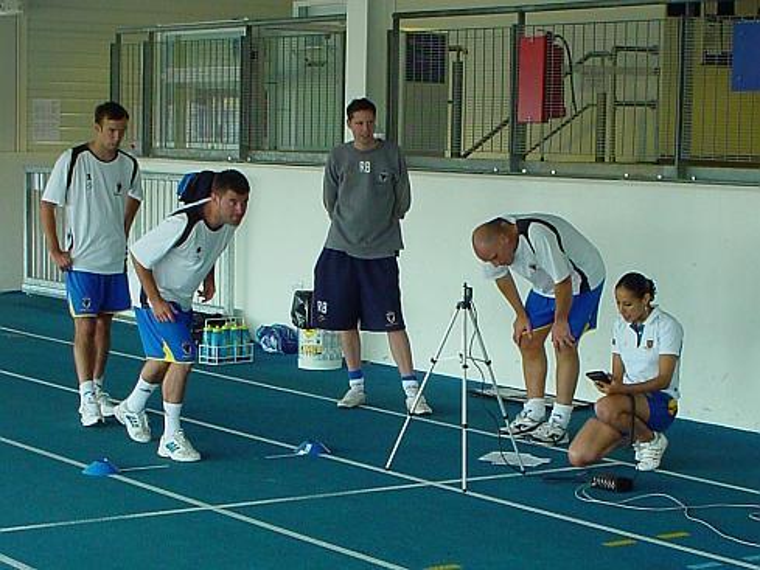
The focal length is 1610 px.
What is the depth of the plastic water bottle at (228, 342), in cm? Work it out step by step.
Edge pixels: (229, 321), (230, 362)
Real size ≈ 32.1 cm
Size in the image = √((230 - 229)² + (362 - 321)²) = 41 px
Distance = focal length × real size / size in the image = 1610 × 32.1 / 41 = 1260.5 cm
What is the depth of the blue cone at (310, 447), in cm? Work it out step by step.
Edge pixels: (294, 451), (331, 451)
Real size ≈ 20.5 cm
Size in the image = 331 - 294 = 37 px
Distance = focal length × real size / size in the image = 1610 × 20.5 / 37 = 892.0 cm
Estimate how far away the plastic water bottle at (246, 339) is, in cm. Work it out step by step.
Edge pixels: (244, 322), (244, 362)
Real size ≈ 31.9 cm
Size in the image = 362 - 322 = 40 px
Distance = focal length × real size / size in the image = 1610 × 31.9 / 40 = 1284.0 cm
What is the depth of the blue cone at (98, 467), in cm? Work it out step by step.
Edge pixels: (82, 473), (116, 467)
Real size ≈ 17.6 cm
Size in the image = √((116 - 82)² + (473 - 467)²) = 35 px
Distance = focal length × real size / size in the image = 1610 × 17.6 / 35 = 809.6 cm
